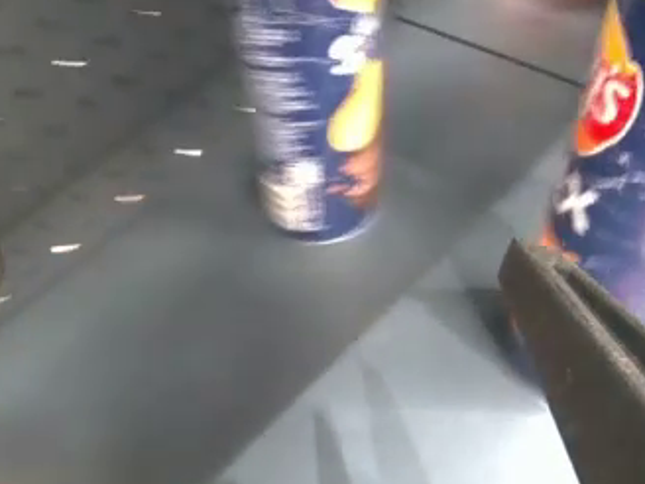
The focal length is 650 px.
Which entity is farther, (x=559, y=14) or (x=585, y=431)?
(x=559, y=14)

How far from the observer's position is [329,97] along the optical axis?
0.301 m

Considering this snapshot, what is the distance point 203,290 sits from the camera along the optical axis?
1.175ft

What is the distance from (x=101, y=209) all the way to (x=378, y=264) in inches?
6.78

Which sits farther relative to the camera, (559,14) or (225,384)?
(559,14)

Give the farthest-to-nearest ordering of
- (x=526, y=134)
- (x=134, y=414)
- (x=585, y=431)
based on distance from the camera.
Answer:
(x=526, y=134) > (x=134, y=414) > (x=585, y=431)

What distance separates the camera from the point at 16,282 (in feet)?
1.181

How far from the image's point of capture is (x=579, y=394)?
0.345ft

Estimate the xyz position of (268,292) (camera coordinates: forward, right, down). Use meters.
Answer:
(0.356, -0.031, 0.028)

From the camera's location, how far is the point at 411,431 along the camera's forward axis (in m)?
0.304

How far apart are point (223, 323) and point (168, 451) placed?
0.076 metres

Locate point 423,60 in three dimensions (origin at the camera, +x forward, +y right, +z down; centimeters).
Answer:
(49.2, 6.9, -12.9)

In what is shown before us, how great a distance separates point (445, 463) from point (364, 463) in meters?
0.035

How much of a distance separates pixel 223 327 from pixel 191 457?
0.074 metres

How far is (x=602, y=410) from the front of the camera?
9.9 centimetres

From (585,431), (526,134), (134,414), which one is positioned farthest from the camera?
(526,134)

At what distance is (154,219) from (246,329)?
0.104 meters

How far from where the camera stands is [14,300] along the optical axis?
36.0cm

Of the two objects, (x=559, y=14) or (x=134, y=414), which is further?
(x=559, y=14)

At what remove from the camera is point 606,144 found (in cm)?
21.5

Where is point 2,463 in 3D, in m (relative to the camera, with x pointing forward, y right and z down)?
(0.293, -0.160, 0.111)

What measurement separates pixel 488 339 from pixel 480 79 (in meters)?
0.212

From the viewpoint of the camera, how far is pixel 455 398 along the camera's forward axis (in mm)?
315
